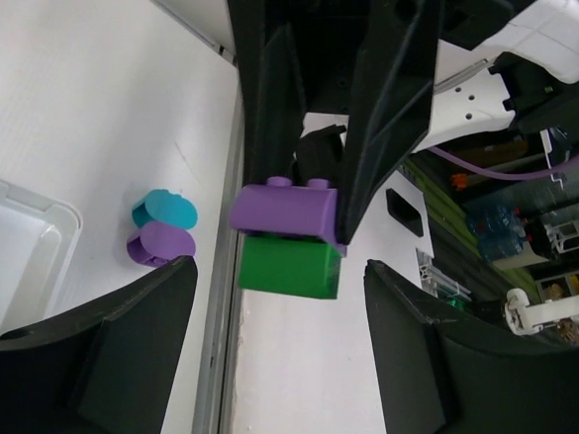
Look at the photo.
How far away from the viewer does the green lego seen at (291, 267) sit? Answer in millimetres. Roughly is fine.
131
How far away from the viewer does the spot at (257, 405) sit? Answer in millimetres. Roughly is fine.
435
How far away from the viewer does the spot at (234, 217) sit? Answer in millimetres. Roughly is fine.
130
How far away from the viewer does the spot at (426, 26) sit? Answer in millimetres. Roughly is fine.
147
How far away from the viewer does the spot at (553, 245) sit? Answer in millimetres. Roughly is fine.
4394
